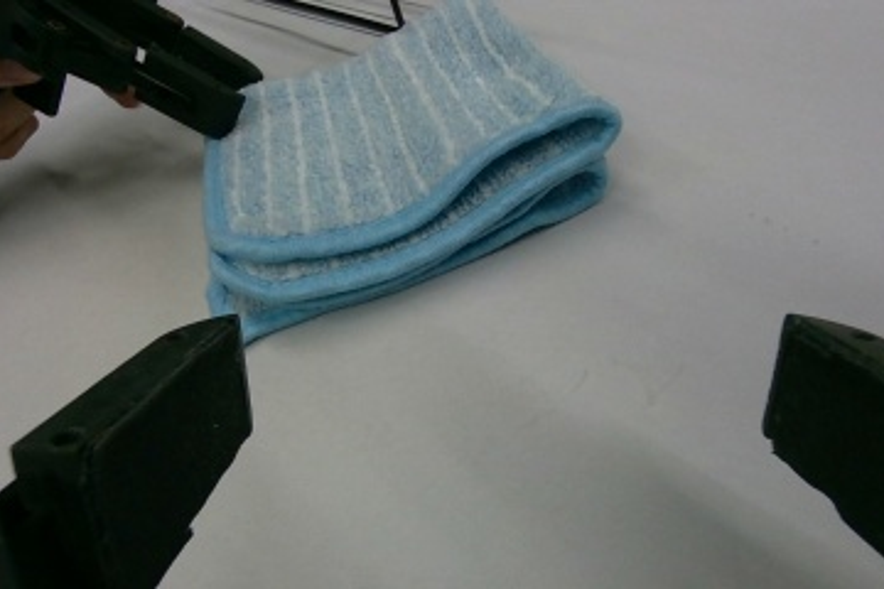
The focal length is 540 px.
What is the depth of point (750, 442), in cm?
13.0
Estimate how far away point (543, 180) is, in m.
0.169
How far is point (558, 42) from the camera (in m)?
0.264
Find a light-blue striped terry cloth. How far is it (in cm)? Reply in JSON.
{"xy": [401, 158], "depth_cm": 19.0}
